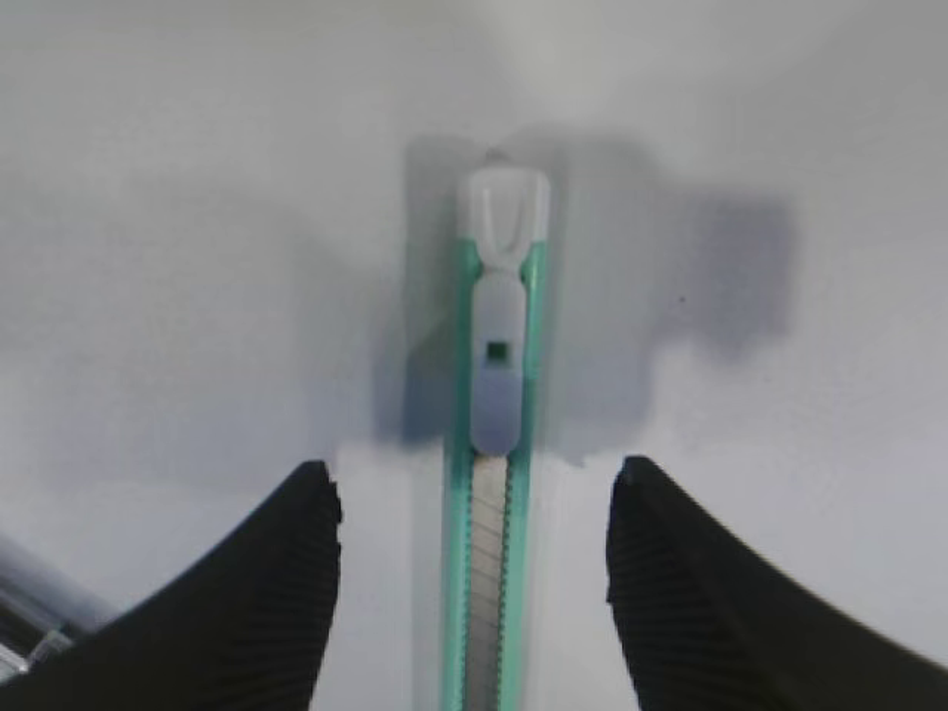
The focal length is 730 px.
* **the green utility knife near (505, 199) distance (gripper tips):** 0.047 meters
